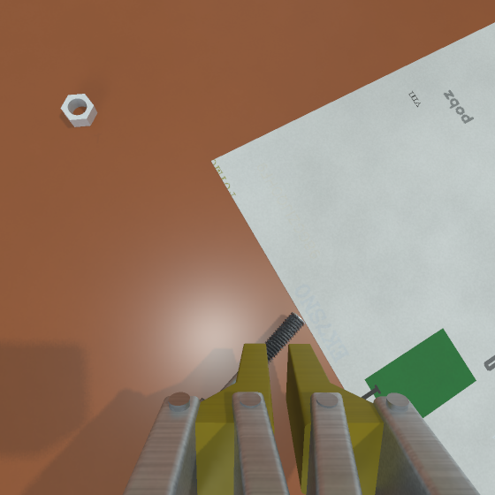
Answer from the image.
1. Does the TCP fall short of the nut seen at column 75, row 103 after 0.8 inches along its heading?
yep
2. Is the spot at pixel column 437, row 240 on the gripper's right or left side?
right
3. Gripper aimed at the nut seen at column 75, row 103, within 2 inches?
nope
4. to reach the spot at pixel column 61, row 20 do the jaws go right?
nope
